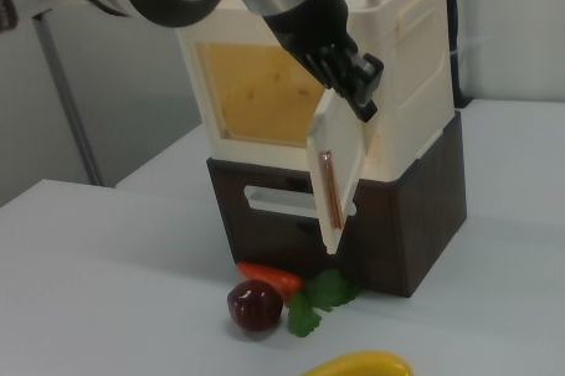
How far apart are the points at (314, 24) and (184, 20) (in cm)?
13.9
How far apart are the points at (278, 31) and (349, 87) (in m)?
0.103
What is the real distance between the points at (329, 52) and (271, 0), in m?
0.091
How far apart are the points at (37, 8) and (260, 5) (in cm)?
18.3
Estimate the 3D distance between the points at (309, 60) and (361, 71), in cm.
6.1
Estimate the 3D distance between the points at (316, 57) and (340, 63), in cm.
3.7
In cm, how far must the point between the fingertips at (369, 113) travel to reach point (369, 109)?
2.2
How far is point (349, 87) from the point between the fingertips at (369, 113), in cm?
6.2
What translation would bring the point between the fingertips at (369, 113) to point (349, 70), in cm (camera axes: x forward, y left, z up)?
-8.5, 2.0, 2.7
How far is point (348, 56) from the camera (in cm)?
72.3
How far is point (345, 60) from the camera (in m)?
0.726
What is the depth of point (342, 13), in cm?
70.8
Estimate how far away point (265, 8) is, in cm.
66.8
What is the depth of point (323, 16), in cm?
69.2
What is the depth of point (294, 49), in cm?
71.5
